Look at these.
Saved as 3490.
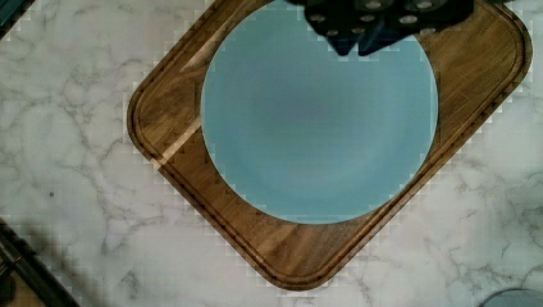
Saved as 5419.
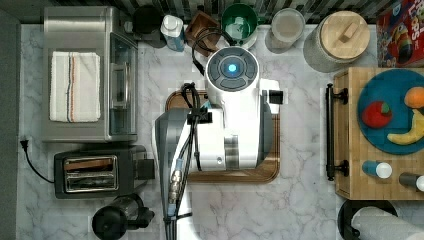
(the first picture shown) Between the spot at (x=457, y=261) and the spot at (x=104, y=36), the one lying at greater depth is the spot at (x=104, y=36).
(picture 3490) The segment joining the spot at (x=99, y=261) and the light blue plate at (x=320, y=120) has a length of 31.6cm.
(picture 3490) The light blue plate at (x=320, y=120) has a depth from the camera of 44.1cm.
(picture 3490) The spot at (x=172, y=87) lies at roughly 47.6cm from the camera.
